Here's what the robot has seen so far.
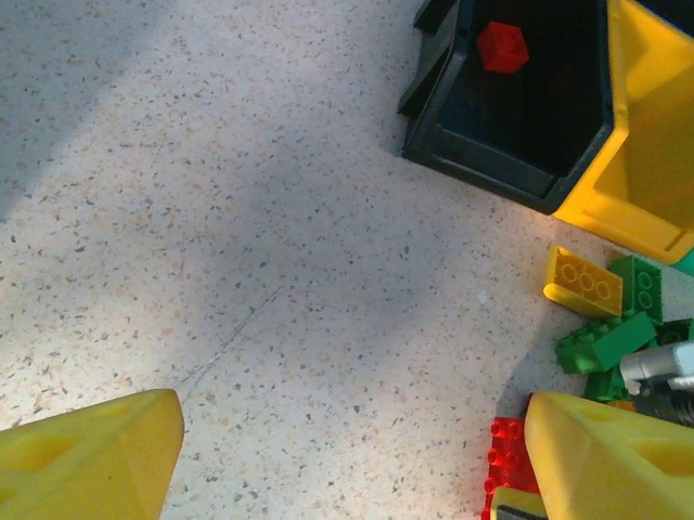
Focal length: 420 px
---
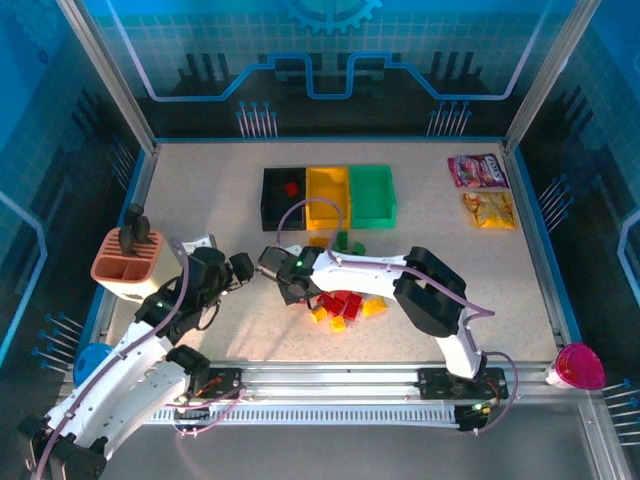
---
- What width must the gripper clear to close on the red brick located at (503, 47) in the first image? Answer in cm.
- Roughly 3.9cm
